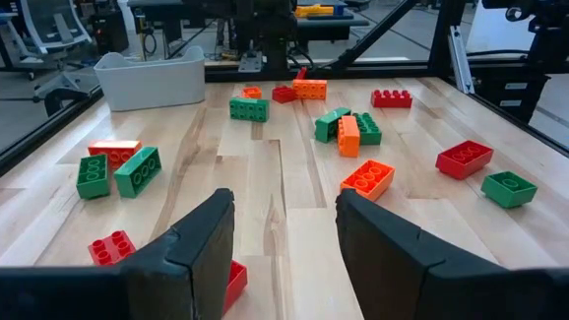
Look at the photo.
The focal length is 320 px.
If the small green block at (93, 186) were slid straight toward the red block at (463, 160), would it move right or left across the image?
Right.
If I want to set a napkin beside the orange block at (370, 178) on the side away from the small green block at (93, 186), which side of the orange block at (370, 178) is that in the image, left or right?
Right.
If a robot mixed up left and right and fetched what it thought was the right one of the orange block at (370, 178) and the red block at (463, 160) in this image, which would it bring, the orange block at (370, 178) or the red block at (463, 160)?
The orange block.
